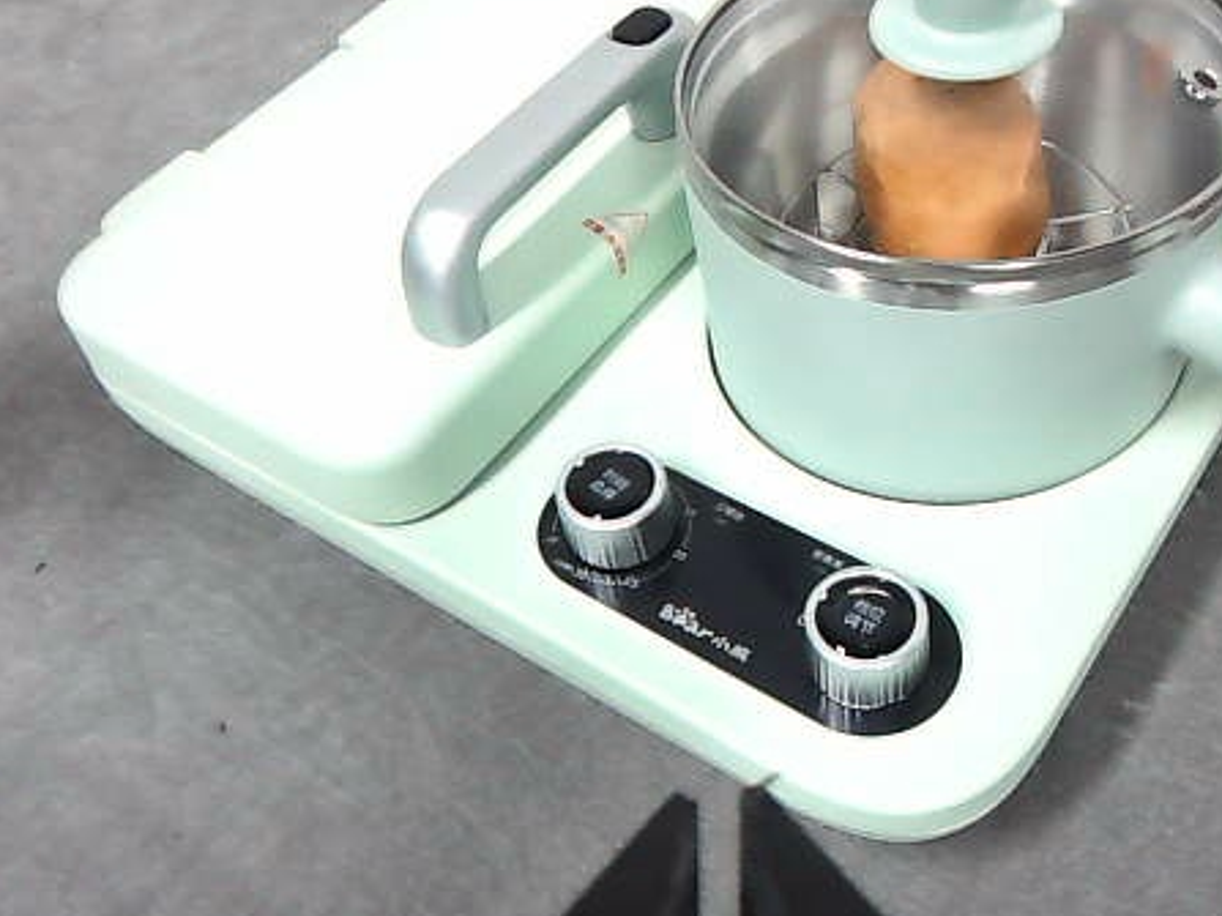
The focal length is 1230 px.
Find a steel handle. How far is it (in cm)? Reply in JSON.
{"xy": [515, 170], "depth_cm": 36.3}
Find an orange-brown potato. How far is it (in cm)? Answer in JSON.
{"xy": [949, 159], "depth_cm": 33.1}
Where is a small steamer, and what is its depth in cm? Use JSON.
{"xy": [966, 351], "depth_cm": 31.1}
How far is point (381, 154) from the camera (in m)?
0.434
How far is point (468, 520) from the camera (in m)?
0.377
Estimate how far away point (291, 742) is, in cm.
40.5
